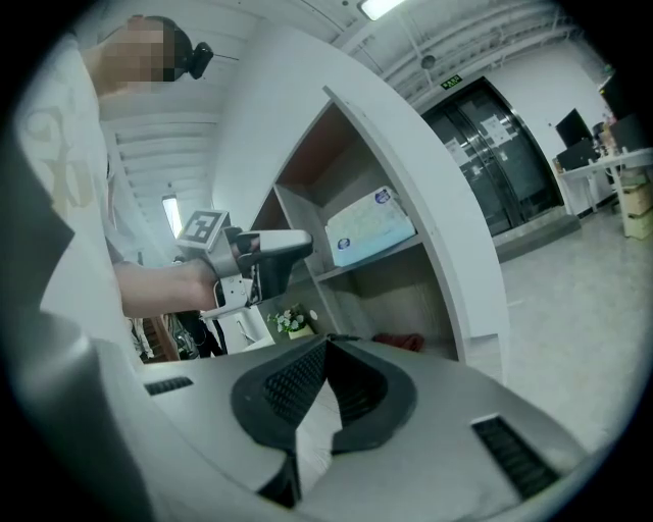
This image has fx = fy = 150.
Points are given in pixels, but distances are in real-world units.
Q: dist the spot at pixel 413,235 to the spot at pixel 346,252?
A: About 10.5cm apart.
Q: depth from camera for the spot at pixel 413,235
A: That's 19.0cm.
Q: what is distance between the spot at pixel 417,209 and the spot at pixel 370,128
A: My estimate is 17.5cm.
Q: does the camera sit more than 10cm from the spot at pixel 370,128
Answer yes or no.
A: Yes
